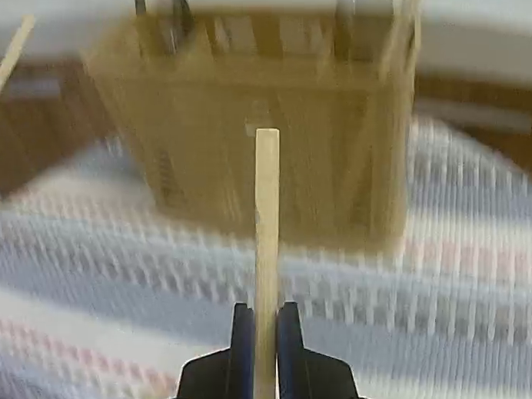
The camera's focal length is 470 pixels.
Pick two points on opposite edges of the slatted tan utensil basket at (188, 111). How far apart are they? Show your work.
Actual size ≈ 16.0 cm
Edges: (262, 9), (334, 248)
Size in pixels = sqrt((334 - 262)^2 + (248 - 9)^2) = 250 px
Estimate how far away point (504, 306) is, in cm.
26.6
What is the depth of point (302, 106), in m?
0.225
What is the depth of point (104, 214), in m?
0.371
